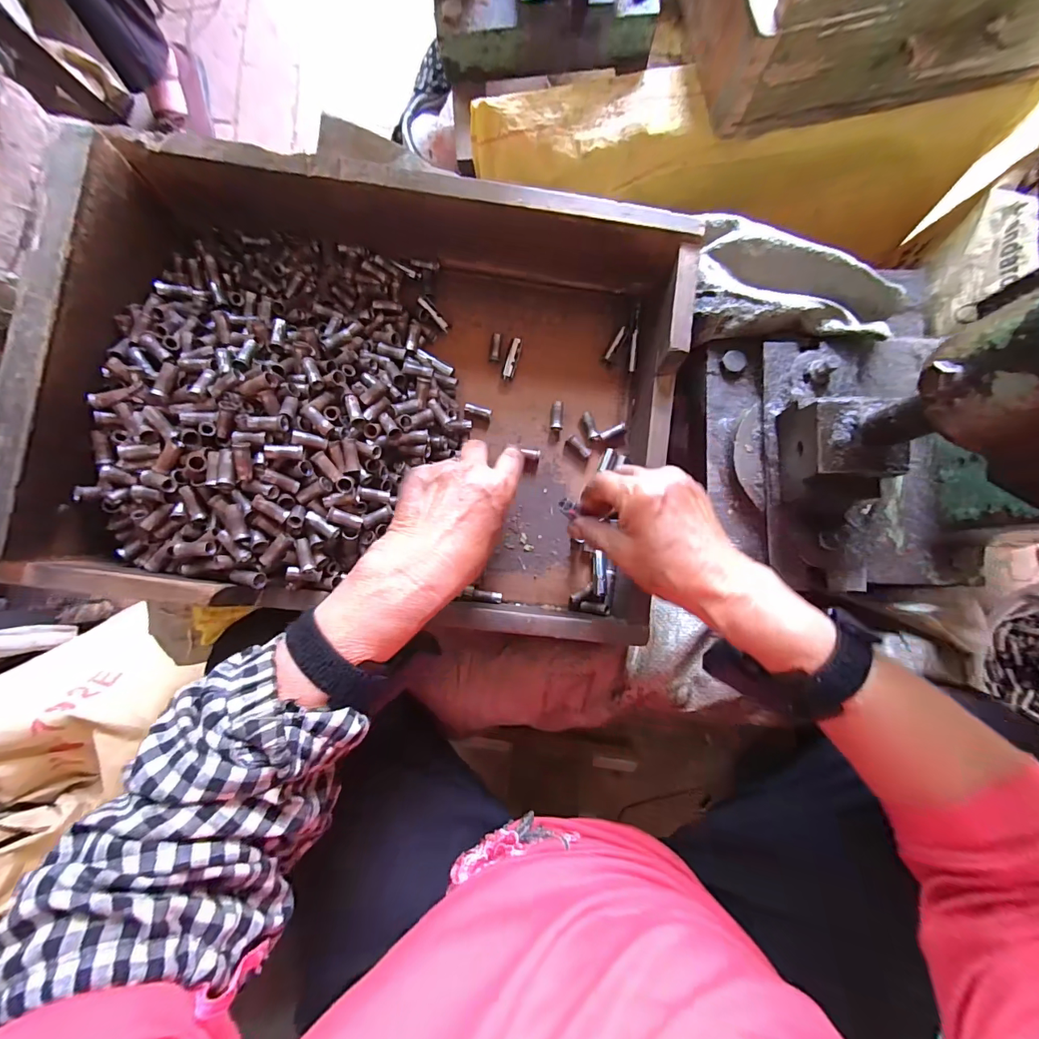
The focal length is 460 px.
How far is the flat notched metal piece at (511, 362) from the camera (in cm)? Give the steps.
Edge pixels: (518, 337), (505, 381)
Real span ~ 4.2 cm
Span in the image = sqrt((518 - 505)**2 + (381 - 337)**2) = 46 px
Depth = focal length * real span / span in the image = 460 * 4.2 / 46 = 42.0 cm
